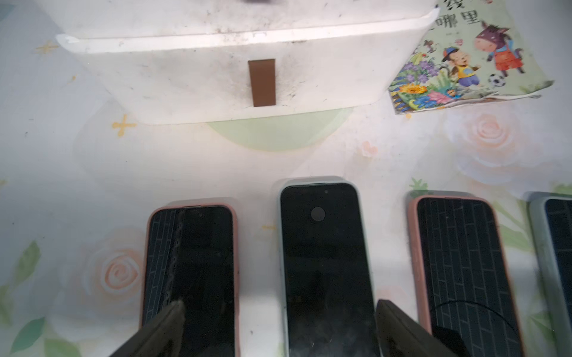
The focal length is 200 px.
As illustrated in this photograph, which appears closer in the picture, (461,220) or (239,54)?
(239,54)

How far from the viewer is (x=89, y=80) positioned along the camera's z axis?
213 mm

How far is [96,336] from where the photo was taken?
0.155 m

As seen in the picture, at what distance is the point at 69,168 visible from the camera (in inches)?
7.35

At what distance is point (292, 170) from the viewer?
193 mm

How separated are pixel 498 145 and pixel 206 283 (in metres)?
0.313

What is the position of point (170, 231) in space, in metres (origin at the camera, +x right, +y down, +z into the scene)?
(-0.092, 0.032, 0.169)

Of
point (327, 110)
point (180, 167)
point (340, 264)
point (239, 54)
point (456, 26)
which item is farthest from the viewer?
point (456, 26)

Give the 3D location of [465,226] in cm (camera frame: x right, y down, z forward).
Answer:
(16.5, 2.9, 17.6)

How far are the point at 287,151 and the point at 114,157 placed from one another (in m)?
0.165

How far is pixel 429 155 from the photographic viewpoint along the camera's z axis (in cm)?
20.3

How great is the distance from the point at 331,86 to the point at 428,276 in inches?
6.84

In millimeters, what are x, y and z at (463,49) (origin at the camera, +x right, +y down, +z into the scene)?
(216, -155, 234)

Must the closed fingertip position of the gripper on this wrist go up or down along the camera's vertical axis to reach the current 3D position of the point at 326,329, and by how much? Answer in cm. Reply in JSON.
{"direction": "down", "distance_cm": 4.9}

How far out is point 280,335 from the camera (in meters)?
0.158

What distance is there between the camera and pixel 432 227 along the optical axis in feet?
0.576

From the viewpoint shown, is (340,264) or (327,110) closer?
(340,264)

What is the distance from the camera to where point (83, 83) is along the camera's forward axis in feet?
0.695

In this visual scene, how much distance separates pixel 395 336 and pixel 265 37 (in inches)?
6.69

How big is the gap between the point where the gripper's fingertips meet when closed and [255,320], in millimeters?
82

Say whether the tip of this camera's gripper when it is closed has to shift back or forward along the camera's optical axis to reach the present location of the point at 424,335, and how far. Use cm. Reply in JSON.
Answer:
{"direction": "back", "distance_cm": 2.6}

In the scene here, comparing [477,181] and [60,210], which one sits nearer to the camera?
[60,210]

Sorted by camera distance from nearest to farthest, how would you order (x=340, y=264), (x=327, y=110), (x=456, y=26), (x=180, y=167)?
(x=340, y=264), (x=180, y=167), (x=327, y=110), (x=456, y=26)

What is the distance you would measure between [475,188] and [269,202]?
203 millimetres

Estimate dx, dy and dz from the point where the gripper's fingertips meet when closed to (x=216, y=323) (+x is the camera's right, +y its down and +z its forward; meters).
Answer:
(-0.048, 0.044, 0.057)

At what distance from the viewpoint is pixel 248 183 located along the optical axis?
0.189m

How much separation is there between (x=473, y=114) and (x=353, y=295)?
0.741ft
